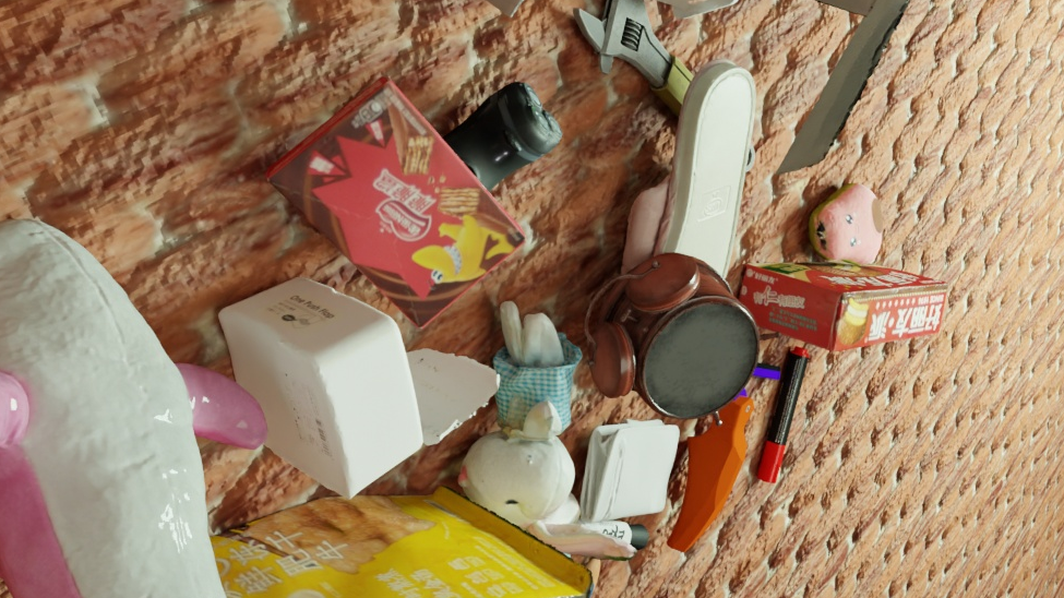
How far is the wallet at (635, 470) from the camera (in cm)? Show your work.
Edge pixels: (629, 419), (629, 518)
Actual size ≈ 8.4 cm
Apparent size = 518 - 419 = 99 px
Focal length ≈ 1000 px
Distance from the camera = focal length × actual size / apparent size = 1000 × 8.4 / 99 = 84.8 cm
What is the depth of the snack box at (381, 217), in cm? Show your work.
Edge pixels: (320, 125), (466, 291)
Actual size ≈ 13.3 cm
Apparent size = √((466 - 320)² + (291 - 125)²) = 221 px
Distance from the camera = focal length × actual size / apparent size = 1000 × 13.3 / 221 = 60.2 cm
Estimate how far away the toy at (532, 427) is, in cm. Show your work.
Edge pixels: (503, 301), (580, 557)
Actual size ≈ 19.3 cm
Apparent size = √((580 - 503)² + (557 - 301)²) = 267 px
Distance from the camera = focal length × actual size / apparent size = 1000 × 19.3 / 267 = 72.3 cm
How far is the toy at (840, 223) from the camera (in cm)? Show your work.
Edge pixels: (848, 184), (848, 262)
Actual size ≈ 8.2 cm
Apparent size = 262 - 184 = 78 px
Distance from the camera = focal length × actual size / apparent size = 1000 × 8.2 / 78 = 105.1 cm
